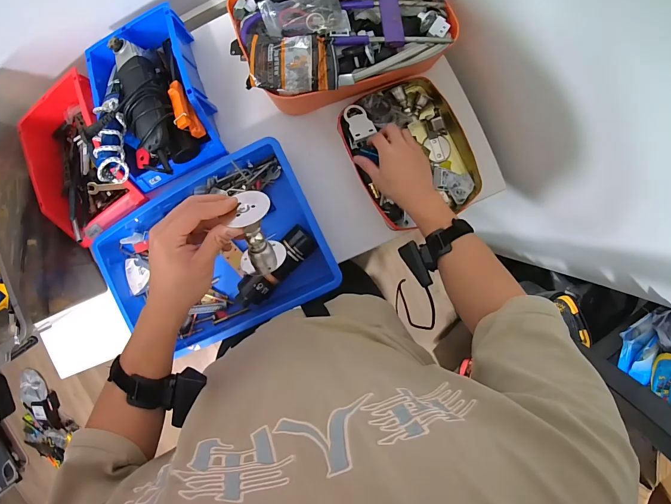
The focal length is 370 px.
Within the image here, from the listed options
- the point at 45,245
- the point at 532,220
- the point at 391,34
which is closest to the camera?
the point at 391,34

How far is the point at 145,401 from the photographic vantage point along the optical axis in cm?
33.1

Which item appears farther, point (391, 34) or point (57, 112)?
point (57, 112)

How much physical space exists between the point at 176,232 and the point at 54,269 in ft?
1.525

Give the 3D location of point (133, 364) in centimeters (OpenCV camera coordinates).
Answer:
(-21.2, 11.9, 33.2)

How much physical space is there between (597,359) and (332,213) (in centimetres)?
52.9

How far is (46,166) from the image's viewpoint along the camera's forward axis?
601 millimetres

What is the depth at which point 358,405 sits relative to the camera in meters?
0.271

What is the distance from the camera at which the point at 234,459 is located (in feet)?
0.767

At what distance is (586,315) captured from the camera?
105.6 centimetres

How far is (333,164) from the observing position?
0.684 meters

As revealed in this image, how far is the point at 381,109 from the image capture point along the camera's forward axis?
0.627 metres

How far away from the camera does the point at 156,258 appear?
1.078 feet

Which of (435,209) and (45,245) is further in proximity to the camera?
(45,245)

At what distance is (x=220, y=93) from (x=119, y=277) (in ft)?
1.419

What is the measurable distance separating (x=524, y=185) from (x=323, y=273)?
18.25 inches

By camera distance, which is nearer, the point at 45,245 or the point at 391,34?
the point at 391,34

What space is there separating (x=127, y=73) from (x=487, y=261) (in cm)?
65.8

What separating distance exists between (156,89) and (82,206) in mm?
316

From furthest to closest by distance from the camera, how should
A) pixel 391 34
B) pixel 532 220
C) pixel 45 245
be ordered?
pixel 532 220 > pixel 45 245 > pixel 391 34

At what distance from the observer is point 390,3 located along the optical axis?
1.611 ft

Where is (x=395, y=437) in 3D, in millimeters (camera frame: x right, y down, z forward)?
(42, 124, 223)

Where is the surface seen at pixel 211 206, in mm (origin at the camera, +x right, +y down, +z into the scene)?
(-122, -46, 348)
